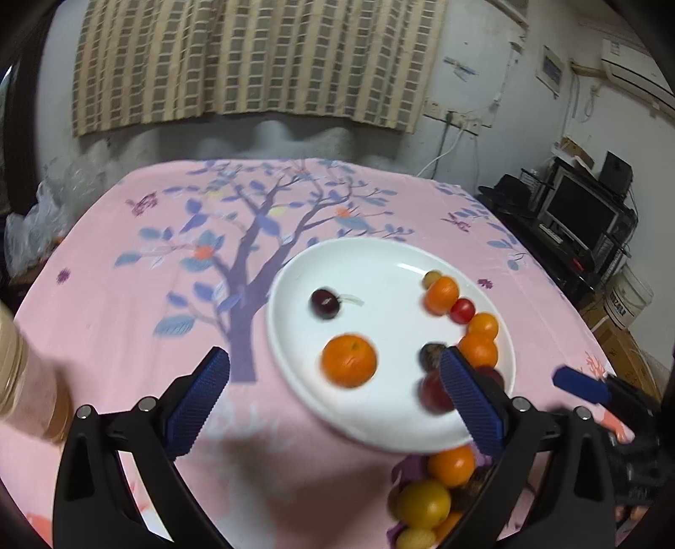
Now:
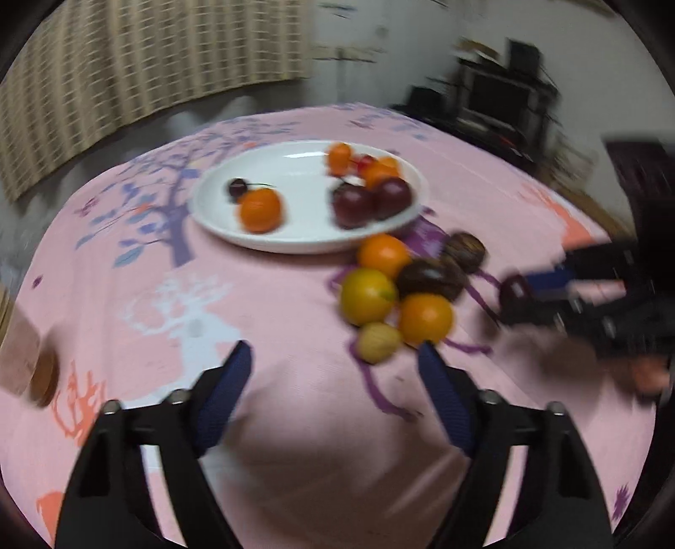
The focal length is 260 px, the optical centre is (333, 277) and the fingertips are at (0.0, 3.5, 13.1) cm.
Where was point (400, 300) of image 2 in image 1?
[448, 512]
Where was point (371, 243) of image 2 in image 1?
[451, 456]
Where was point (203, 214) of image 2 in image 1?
[277, 329]
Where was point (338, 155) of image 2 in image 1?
[441, 294]
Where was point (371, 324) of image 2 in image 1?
[418, 530]
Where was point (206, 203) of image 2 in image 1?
[283, 312]
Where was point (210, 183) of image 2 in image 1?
[295, 279]
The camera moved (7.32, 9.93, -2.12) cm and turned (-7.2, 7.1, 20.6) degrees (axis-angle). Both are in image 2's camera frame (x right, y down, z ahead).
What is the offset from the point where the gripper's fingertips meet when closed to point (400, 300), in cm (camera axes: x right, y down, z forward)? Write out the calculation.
In image 1: (448, 512)
Lens distortion: too large to triangulate
Depth by eye ≈ 16.4 cm
Right of the camera = (x − centre x) × depth ÷ focal length = (400 − 333) × 16.4 ÷ 260 = 4.2 cm
Down from the camera = (y − centre y) × depth ÷ focal length = (300 − 277) × 16.4 ÷ 260 = 1.5 cm
From the fingertips = (right, down, depth) − fingertips = (4.2, 1.5, 16.4) − (0.0, 3.5, 13.1) = (4.2, -2.0, 3.3) cm
If I closed now, would that point be between the fingertips? no
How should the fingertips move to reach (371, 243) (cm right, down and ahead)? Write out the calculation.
In image 1: (451, 456)
Lens distortion: too large to triangulate
Depth by eye ≈ 18.8 cm
Right of the camera ≈ 2.8 cm
Down from the camera ≈ -2.6 cm
From the fingertips = (right, down, depth) − fingertips = (2.8, -2.6, 18.8) − (0.0, 3.5, 13.1) = (2.8, -6.1, 5.7) cm
If I closed now, would that point be between the fingertips? no
